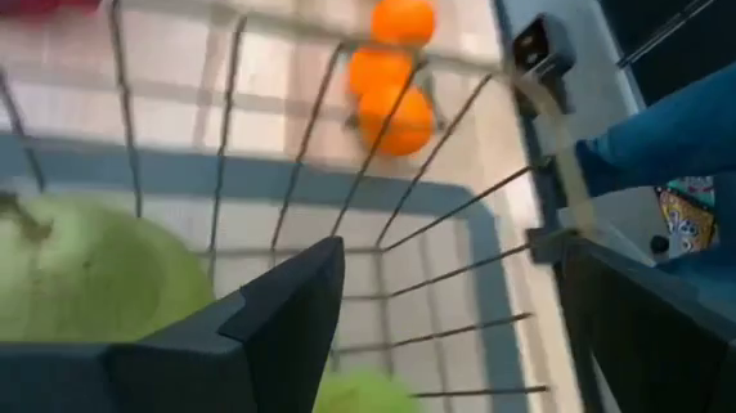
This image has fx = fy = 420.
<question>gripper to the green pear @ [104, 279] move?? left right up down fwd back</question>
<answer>Left: 9.3 cm, down: 0.6 cm, back: 0.2 cm.</answer>
